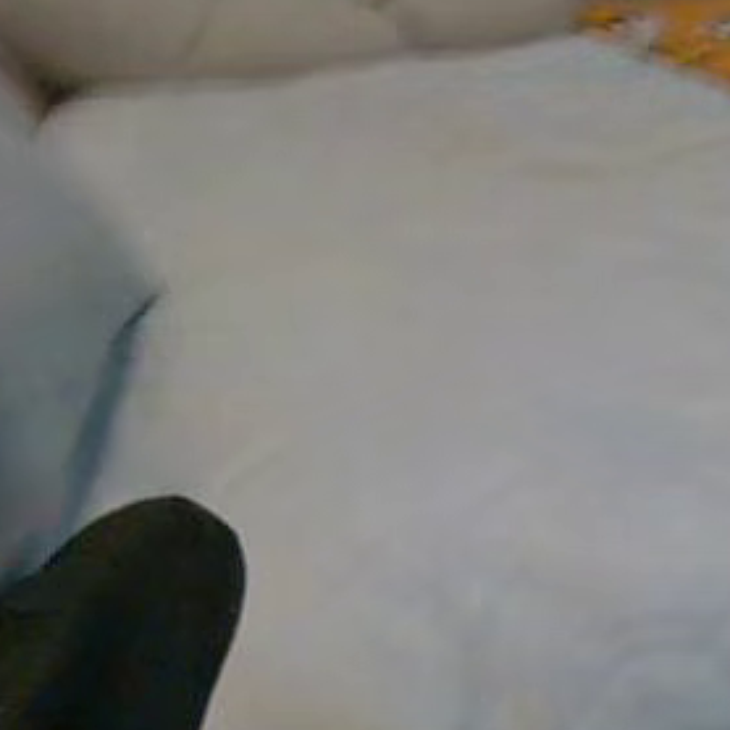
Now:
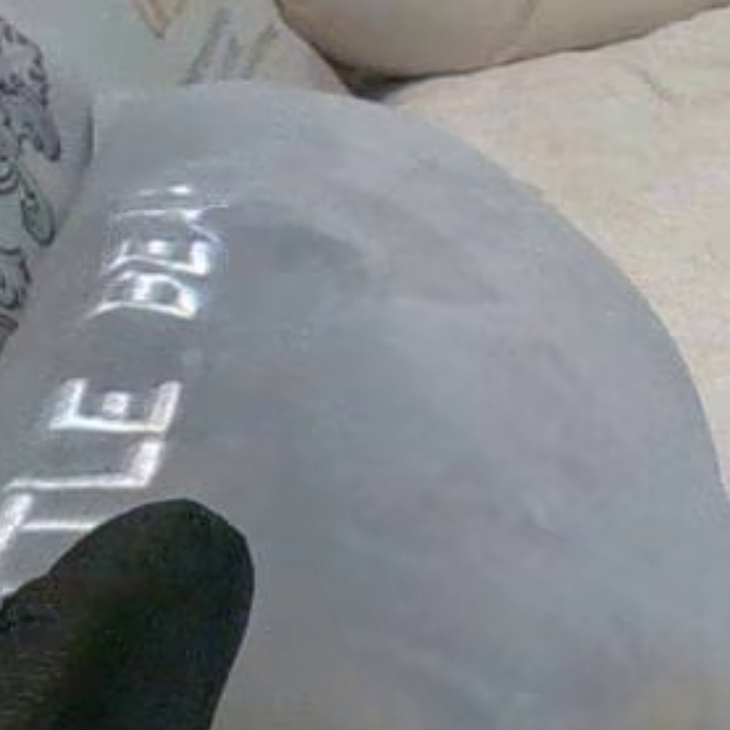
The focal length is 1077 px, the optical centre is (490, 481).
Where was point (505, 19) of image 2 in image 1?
[171, 48]
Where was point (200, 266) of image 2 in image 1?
out of view
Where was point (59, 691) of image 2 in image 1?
on the gripper
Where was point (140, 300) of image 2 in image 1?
out of view
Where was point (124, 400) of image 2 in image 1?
out of view
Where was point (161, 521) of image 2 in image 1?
on the gripper
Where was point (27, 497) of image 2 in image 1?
out of view
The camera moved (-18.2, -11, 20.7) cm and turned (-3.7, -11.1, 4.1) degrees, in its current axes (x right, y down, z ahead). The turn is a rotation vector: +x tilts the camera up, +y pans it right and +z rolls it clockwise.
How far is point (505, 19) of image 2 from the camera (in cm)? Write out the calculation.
Same point in image 1: (171, 48)
Lens distortion: small
With the camera's turn undone = (171, 48) rotated by (3.7, 11.1, -4.1) degrees = (351, 1)
Parallax in x = 351 − 505 = -154 px
Pixels from centre = 351 − 490 = -139 px
Depth = (focal length × move right − pixels from centre × move ahead) ÷ parallax = (1077 × (-18.2) − (-139) × 20.7) ÷ (-154) = (-19601.4 − (-2877.3)) ÷ (-154) = -16724.1 ÷ (-154) = 108.6 cm
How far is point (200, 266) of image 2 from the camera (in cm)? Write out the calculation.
Same point in image 1: out of view, so can't triangulate
Estimated depth ≈ 21.8 cm
